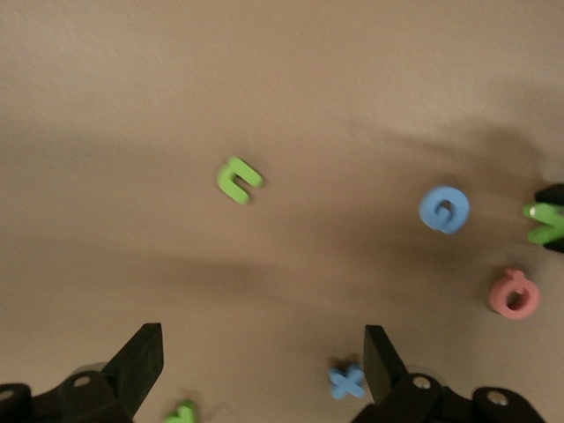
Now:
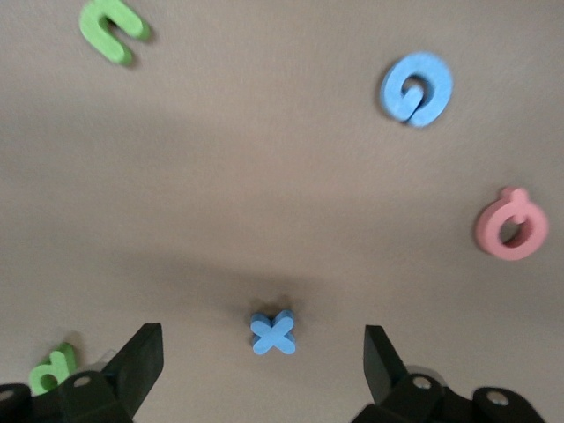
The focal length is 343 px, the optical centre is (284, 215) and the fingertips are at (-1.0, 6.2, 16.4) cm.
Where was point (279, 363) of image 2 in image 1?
[350, 404]
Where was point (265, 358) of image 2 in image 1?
[341, 402]
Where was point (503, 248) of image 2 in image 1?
[508, 310]
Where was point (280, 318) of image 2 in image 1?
[351, 370]
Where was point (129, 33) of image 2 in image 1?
[250, 183]
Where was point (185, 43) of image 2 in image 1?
[287, 186]
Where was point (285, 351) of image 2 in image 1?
[356, 395]
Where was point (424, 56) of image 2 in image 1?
[449, 190]
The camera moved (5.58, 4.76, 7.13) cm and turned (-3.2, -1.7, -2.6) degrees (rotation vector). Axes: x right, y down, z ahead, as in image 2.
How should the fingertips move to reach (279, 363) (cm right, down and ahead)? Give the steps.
Match in image 1: (350, 404)
Lens distortion: small
With the camera's turn undone = (350, 404) rotated by (3.2, 1.7, 2.6) degrees = (351, 384)
Shift in x = 351 - 279 = 72 px
Pixels from centre = 351 - 284 = 67 px
Depth = (focal length · move right - pixels from centre · move ahead) / shift = (343 · 5.58 - 67 · 7.13) / 72 = (1913.94 - 477.71) / 72 = 1436.23 / 72 = 19.9 cm
Right of the camera = (x - centre x) · depth / focal length = (279 - 284) · 19.9 / 343 = -0.3 cm
Down from the camera = (y - centre y) · depth / focal length = (363 - 215) · 19.9 / 343 = 8.6 cm
Offset = (right, down, depth) - fingertips = (-0.3, 8.6, 19.9) - (-1.0, 6.2, 16.4) = (0.7, 2.4, 3.5) cm
Would closing now pinch that exact spot? no
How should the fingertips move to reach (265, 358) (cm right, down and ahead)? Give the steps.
Match in image 1: (341, 402)
Lens distortion: small
With the camera's turn undone = (341, 402) rotated by (3.2, 1.7, 2.6) degrees = (342, 381)
Shift in x = 342 - 265 = 77 px
Pixels from centre = 342 - 284 = 58 px
Depth = (focal length · move right - pixels from centre · move ahead) / shift = (343 · 5.58 - 58 · 7.13) / 77 = (1913.94 - 413.54) / 77 = 1500.4 / 77 = 19.5 cm
Right of the camera = (x - centre x) · depth / focal length = (265 - 284) · 19.5 / 343 = -1.1 cm
Down from the camera = (y - centre y) · depth / focal length = (358 - 215) · 19.5 / 343 = 8.1 cm
Offset = (right, down, depth) - fingertips = (-1.1, 8.1, 19.5) - (-1.0, 6.2, 16.4) = (-0.1, 1.9, 3.1) cm
Would closing now pinch that exact spot? no
